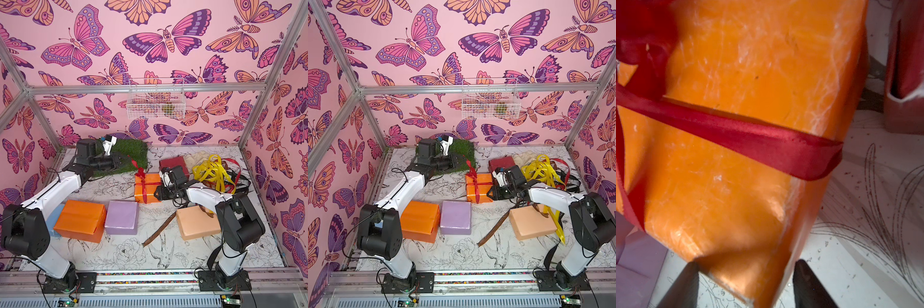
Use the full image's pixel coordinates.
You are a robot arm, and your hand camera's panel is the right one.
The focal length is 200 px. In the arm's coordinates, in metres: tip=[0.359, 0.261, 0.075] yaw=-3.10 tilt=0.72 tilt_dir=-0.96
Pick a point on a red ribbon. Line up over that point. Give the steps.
Red ribbon: at (721, 131)
Spot straight below the gripper: (746, 273)
Offset right in the image ~ -0.003 m
Offset up in the image ~ 0.060 m
Image right, in the arm's axes = (cos(yaw), sin(yaw)) = (cos(-3.10), sin(-3.10)) = (-0.999, -0.042)
Image up, in the arm's axes = (-sin(yaw), cos(yaw)) = (0.042, -0.999)
Move = offset right * image right + offset up * image up = -0.003 * (-0.999, -0.042) + 0.060 * (0.042, -0.999) = (0.006, -0.060) m
Target = tip + move = (0.359, 0.261) + (0.006, -0.060) = (0.365, 0.201) m
Distance to move = sqrt(0.006**2 + (-0.060)**2) = 0.060 m
Lined up before moving (within 0.02 m)? 0.060 >= 0.02, so no
